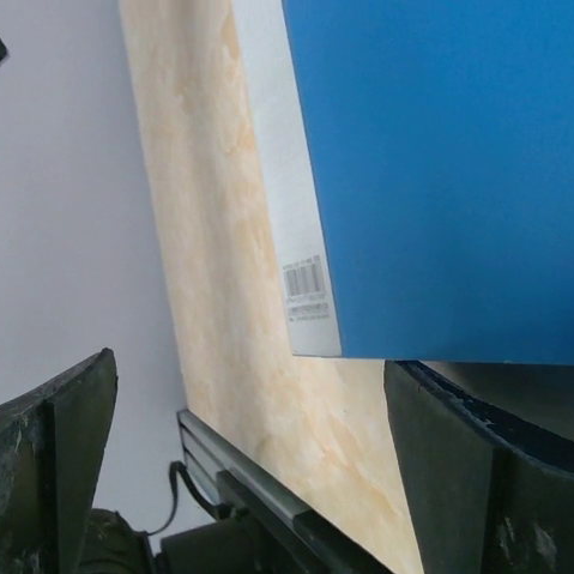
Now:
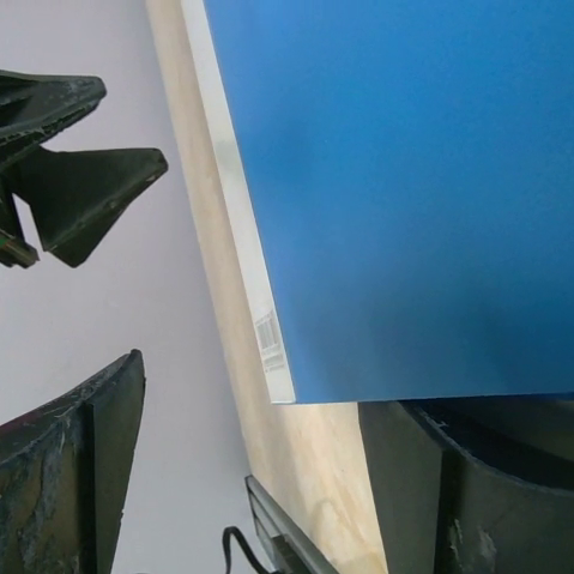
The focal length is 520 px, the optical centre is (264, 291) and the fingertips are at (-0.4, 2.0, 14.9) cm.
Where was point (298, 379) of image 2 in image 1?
[348, 332]
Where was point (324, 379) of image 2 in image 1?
[378, 333]
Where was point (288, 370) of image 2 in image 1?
[334, 322]
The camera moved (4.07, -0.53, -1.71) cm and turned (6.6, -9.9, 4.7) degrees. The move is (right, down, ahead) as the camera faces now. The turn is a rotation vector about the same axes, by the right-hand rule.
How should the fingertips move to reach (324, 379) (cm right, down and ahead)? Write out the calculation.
Same point in image 1: (378, 333)
Lens distortion: small
With the camera's turn undone = (378, 333) rotated by (-6.6, 9.9, -4.7) degrees = (485, 384)
Parallax in x = 485 - 324 = 161 px
Pixels from centre = 485 - 264 = 221 px
Depth = (focal length · move right - pixels from centre · move ahead) / parallax = (520 · 4.07 - 221 · (-1.71)) / 161 = (2116.4 - (-377.91)) / 161 = 2494.31 / 161 = 15.5 cm
Right of the camera = (x - centre x) · depth / focal length = (324 - 264) · 15.5 / 520 = 1.8 cm
Down from the camera = (y - centre y) · depth / focal length = (379 - 291) · 15.5 / 520 = 2.6 cm
Offset = (right, down, depth) - fingertips = (1.8, 2.6, 15.5) - (-0.4, 2.0, 14.9) = (2.2, 0.6, 0.6) cm
Between the fingers? maybe
